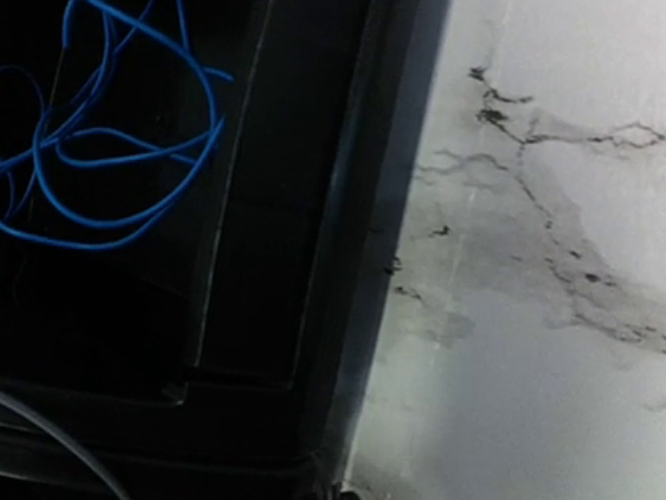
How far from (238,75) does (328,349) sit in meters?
0.050

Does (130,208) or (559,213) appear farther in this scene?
(130,208)

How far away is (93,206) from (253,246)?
0.115 metres

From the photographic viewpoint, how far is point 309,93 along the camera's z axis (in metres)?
0.086

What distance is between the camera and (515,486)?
0.341ft

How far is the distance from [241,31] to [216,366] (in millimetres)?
95

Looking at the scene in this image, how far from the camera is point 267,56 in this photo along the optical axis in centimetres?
8.3

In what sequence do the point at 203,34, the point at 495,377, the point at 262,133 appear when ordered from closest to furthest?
the point at 262,133, the point at 495,377, the point at 203,34

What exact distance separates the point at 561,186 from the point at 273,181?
5.7 centimetres

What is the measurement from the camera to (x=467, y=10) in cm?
11.1

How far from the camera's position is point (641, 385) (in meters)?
0.091

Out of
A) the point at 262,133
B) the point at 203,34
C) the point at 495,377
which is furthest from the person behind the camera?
the point at 203,34

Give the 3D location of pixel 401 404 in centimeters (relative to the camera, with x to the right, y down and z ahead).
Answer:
(1.6, 3.5, 11.8)

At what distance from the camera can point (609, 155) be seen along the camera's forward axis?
0.096m

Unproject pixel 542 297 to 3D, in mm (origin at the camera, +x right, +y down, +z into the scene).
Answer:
(42, 10, 103)

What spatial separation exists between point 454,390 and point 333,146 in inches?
2.33

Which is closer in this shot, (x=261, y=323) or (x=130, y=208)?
(x=261, y=323)

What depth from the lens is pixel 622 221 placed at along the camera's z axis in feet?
0.309

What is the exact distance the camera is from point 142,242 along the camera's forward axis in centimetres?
16.1

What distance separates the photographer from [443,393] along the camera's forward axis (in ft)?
0.372

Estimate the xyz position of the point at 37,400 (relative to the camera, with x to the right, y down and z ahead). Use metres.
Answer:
(-0.048, 0.025, 0.077)

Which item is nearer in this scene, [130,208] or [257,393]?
[257,393]
